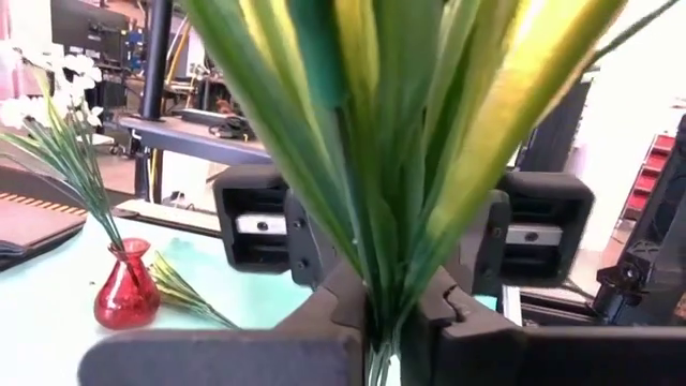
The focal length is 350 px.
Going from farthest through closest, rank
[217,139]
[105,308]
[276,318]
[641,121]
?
[641,121]
[217,139]
[276,318]
[105,308]

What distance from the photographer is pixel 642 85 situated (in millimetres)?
3121

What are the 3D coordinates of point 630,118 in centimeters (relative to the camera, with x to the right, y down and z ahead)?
(267.3, -72.8, 322.3)

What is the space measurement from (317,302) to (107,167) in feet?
13.177

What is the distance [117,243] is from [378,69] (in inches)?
17.32

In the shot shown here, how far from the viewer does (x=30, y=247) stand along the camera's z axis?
50.3cm

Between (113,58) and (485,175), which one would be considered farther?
(113,58)

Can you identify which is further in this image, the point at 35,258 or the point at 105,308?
the point at 35,258

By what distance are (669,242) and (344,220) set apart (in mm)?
729

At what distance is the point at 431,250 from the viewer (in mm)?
72

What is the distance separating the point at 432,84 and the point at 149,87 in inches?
42.65

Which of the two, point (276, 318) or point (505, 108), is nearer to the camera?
point (505, 108)

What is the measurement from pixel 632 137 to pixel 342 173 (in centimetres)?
422.4

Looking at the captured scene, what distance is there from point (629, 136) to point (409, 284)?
13.793 feet

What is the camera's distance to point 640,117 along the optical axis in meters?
3.189

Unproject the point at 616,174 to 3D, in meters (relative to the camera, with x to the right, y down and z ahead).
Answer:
(2.665, -0.215, 3.380)

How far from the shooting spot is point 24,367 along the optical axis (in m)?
0.337

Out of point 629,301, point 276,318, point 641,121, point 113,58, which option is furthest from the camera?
point 113,58

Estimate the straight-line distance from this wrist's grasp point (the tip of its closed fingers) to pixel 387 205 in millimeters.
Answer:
43

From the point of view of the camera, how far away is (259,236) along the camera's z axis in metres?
0.195

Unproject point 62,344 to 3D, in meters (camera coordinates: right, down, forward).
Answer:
(-0.305, 0.160, 0.370)

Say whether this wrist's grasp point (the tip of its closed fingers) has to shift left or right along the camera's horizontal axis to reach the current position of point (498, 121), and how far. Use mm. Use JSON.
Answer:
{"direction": "right", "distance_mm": 17}

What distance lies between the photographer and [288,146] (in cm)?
6.7

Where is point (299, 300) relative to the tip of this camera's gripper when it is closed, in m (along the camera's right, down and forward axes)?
(-0.081, 0.140, 0.417)

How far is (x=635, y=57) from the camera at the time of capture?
309.9 cm

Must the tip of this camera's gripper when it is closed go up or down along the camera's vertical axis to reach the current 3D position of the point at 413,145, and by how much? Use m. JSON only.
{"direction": "up", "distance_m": 0.029}

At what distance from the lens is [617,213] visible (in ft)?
11.286
